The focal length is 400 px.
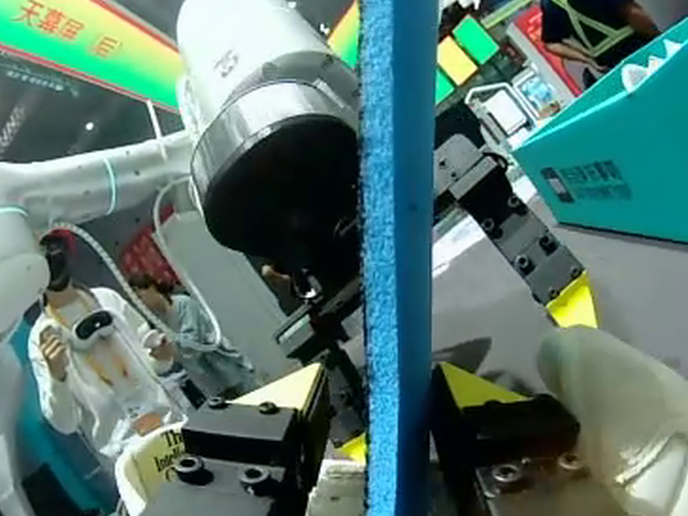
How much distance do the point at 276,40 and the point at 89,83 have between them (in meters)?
6.535

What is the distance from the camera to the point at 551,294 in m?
0.130

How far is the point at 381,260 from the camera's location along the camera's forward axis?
0.237 ft

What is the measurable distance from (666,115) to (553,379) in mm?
245

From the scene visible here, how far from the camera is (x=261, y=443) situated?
0.260 ft

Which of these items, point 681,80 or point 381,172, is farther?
point 681,80

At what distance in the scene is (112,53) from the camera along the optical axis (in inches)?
189.25

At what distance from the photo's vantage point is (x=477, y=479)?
2.63 inches

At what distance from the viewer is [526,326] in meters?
0.372

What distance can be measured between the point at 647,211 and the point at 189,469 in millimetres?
380

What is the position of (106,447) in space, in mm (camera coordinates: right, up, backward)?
(-781, -629, -1029)

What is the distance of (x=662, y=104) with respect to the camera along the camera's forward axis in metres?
0.204

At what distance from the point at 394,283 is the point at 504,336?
0.368 m

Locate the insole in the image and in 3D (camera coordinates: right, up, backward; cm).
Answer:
(394,166), at (0.9, 1.6, -6.8)

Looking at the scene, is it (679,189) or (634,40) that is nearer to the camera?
(679,189)

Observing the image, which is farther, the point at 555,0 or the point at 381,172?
the point at 555,0

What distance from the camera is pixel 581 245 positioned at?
42.9 centimetres

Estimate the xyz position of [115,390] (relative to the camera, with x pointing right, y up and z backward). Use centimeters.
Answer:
(-72.8, -43.3, -107.4)
